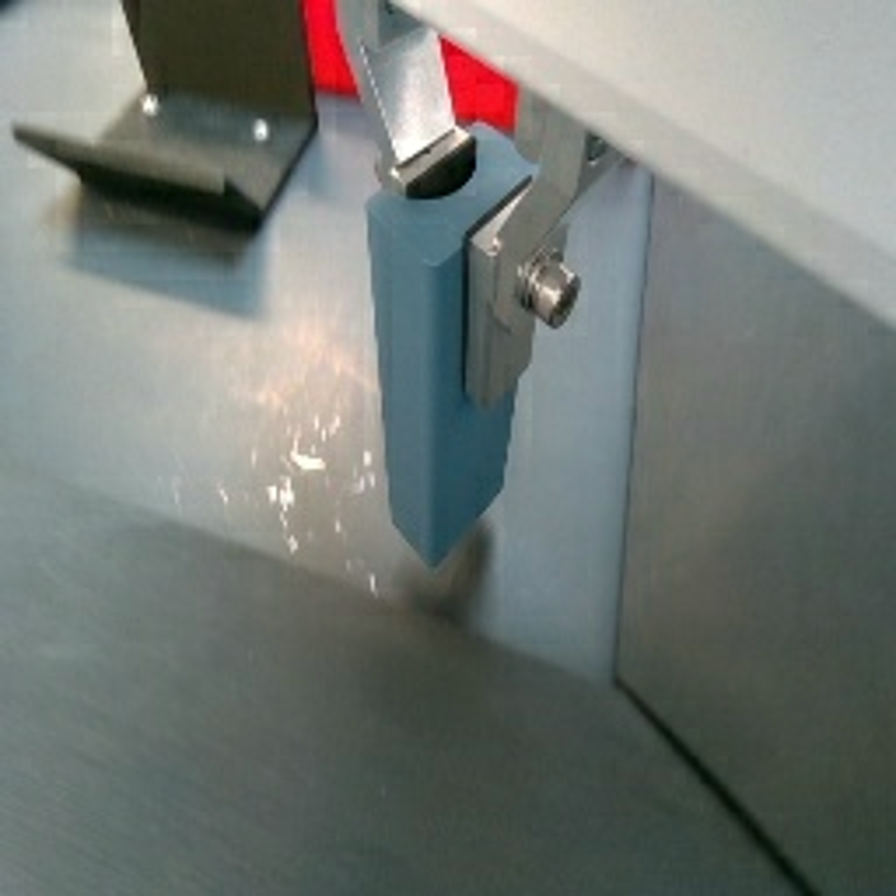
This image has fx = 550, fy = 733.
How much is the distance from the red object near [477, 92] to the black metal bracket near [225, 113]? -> approximately 15.8 centimetres
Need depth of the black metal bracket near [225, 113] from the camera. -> approximately 34.0 centimetres
